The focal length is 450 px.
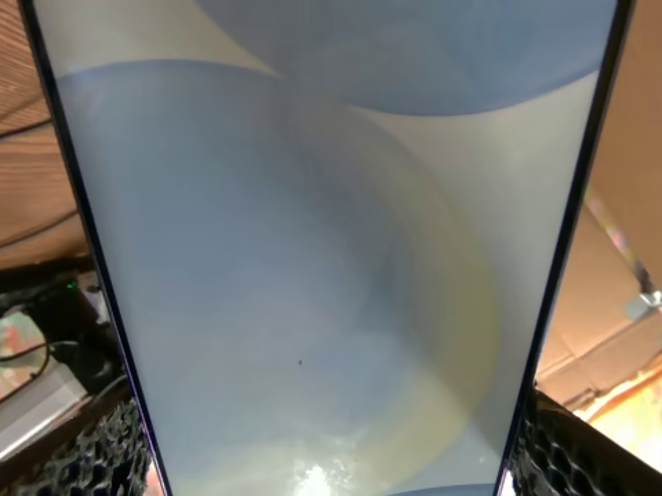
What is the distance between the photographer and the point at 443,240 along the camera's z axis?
0.072 meters

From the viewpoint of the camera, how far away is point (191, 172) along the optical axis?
0.223 feet

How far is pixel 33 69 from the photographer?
24.9cm

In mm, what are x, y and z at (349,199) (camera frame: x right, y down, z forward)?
(3, -8, 69)

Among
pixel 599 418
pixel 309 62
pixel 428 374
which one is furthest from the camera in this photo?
pixel 599 418

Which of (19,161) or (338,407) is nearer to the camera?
(338,407)

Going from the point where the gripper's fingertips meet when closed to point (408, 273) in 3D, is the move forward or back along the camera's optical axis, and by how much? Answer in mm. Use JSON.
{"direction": "back", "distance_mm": 20}

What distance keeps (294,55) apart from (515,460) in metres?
0.087

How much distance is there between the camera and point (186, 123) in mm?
65

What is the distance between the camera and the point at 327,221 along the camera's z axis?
0.071 metres

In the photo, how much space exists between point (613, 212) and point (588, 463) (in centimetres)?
100.6

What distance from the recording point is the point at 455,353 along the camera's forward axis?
82 millimetres

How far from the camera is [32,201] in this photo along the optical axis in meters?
0.385

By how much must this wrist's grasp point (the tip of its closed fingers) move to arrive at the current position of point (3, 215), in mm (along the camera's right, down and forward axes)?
(-271, -61, 277)

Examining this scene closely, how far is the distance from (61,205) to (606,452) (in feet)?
1.546

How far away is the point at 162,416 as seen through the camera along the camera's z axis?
0.291 ft

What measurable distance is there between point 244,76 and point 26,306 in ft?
1.902

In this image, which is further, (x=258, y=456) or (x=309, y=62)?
(x=258, y=456)

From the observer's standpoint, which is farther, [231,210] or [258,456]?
[258,456]

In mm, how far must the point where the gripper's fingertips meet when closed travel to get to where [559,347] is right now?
1073

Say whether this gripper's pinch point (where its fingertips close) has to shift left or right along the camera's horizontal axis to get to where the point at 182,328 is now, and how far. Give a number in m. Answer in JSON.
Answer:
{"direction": "left", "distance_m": 0.027}

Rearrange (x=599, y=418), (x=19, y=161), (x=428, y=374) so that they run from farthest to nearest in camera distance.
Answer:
(x=599, y=418), (x=19, y=161), (x=428, y=374)

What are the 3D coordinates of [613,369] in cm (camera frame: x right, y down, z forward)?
(64.4, 27.8, 100.1)

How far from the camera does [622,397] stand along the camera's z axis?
1.001 meters

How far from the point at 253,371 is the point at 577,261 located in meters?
1.073

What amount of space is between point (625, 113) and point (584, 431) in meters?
0.770

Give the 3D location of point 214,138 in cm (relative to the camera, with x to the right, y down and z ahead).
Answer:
(-1.7, -1.6, 6.5)
